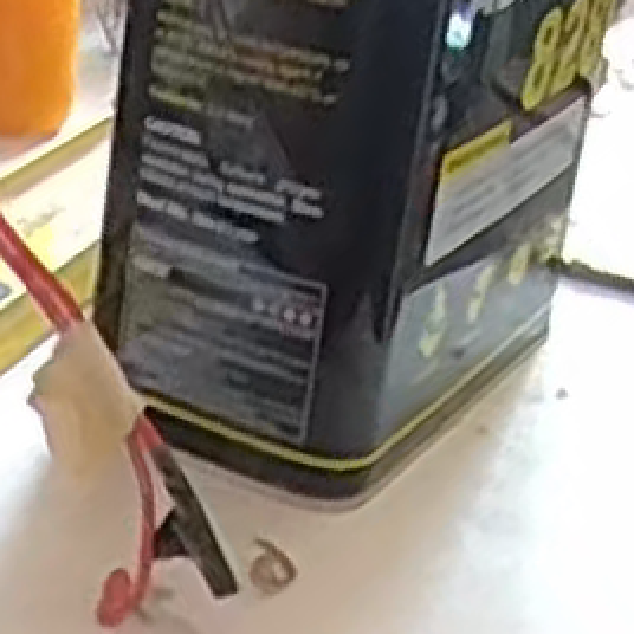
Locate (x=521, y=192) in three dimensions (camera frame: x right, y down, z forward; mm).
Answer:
(58, -36, 479)

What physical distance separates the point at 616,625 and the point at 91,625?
5.572ft

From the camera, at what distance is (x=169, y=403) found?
0.437m

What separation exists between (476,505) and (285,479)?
0.172ft

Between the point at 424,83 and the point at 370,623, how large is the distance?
0.415 ft

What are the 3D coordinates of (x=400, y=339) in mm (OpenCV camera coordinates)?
(21, 5, 425)

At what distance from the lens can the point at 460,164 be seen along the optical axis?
0.428 metres

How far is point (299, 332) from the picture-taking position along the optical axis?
16.32 inches

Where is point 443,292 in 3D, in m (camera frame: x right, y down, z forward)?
(0.033, -0.007, 0.443)

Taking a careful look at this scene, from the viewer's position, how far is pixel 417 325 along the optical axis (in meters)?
0.430

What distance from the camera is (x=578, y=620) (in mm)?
1992

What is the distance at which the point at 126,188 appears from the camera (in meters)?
0.430

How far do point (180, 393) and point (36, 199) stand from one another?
154 millimetres

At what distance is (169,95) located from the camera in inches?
16.20

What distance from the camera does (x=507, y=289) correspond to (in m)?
0.497

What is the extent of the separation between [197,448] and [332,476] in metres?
0.037

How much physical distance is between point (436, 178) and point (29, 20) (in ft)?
0.938

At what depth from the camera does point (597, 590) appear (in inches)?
80.45
